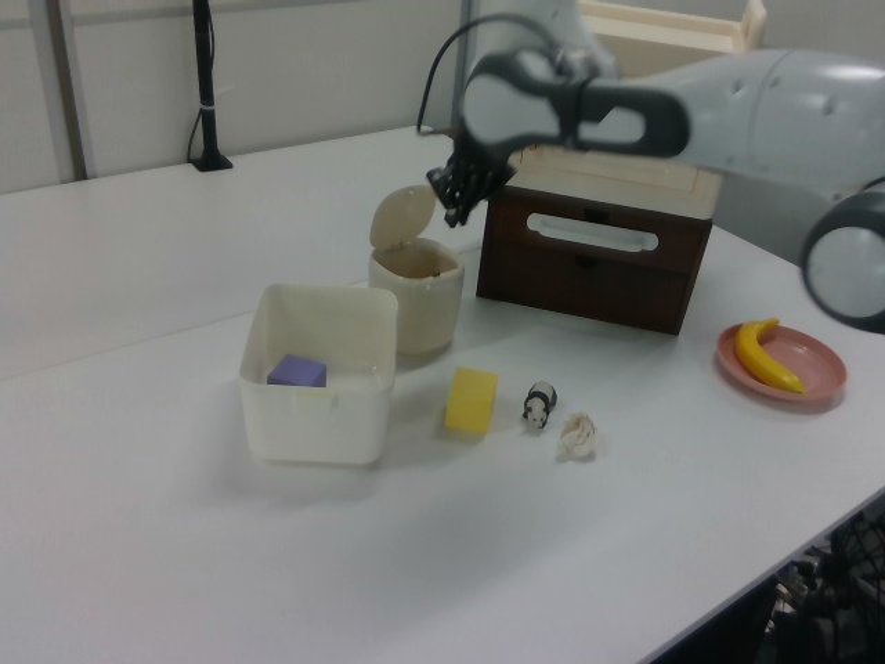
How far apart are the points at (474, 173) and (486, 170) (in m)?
0.023
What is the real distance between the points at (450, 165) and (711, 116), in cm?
41.4
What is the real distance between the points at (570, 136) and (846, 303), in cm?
29.7
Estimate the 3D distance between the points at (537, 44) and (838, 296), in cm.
44.3
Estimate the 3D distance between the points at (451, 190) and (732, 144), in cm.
46.3
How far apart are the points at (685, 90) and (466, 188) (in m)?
0.406
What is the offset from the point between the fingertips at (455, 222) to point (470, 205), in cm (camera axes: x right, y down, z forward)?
2.0, -1.9, -2.5
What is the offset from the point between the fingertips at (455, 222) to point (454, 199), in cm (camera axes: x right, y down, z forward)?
-0.3, -2.2, -5.2
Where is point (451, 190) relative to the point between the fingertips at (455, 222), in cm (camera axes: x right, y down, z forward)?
-0.6, -3.6, -4.8
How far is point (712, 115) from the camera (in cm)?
71.0
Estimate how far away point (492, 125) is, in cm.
83.8
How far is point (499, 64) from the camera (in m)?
0.826
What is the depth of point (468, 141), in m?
1.022
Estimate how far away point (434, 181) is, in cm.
105.8
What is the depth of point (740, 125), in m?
0.699
